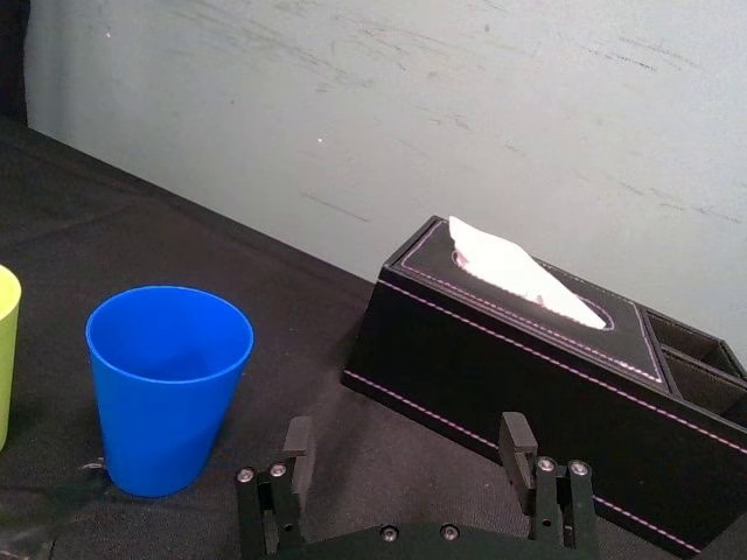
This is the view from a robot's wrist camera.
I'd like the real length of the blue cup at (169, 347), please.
9.4cm

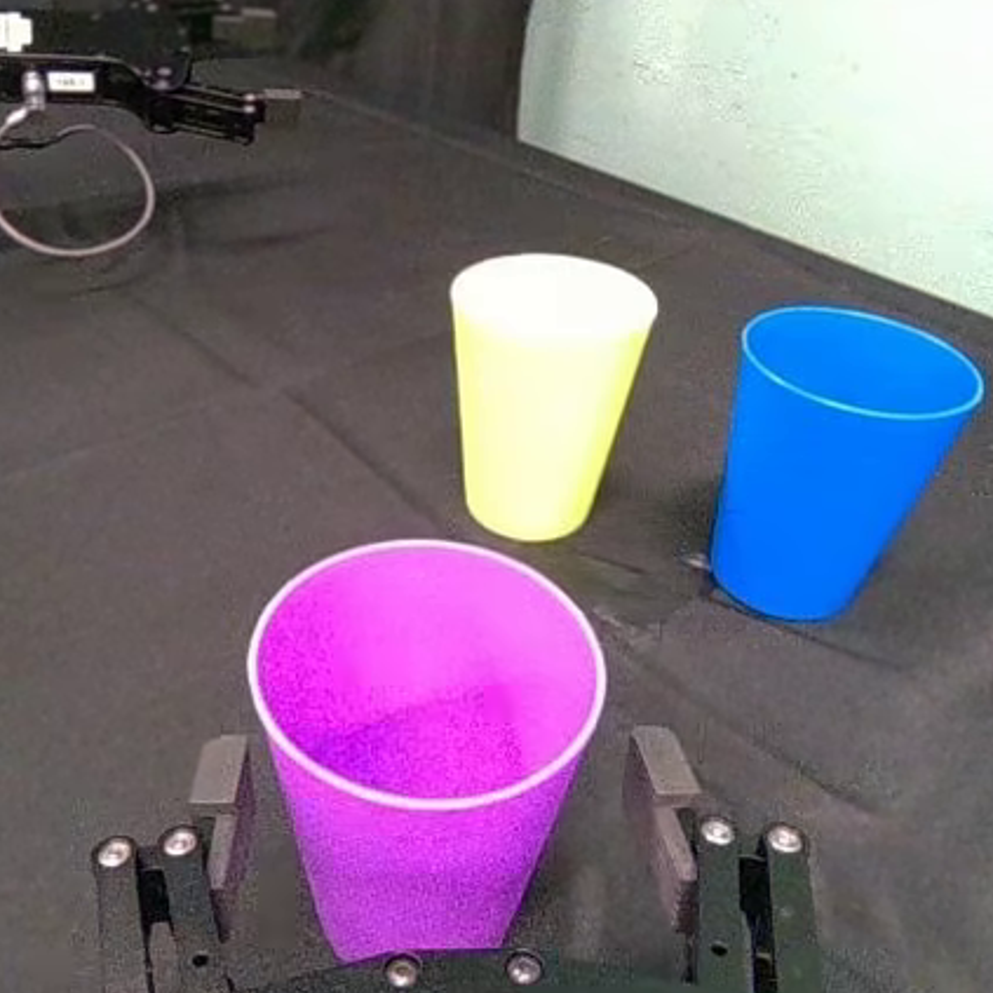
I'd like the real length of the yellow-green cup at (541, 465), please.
9.7cm

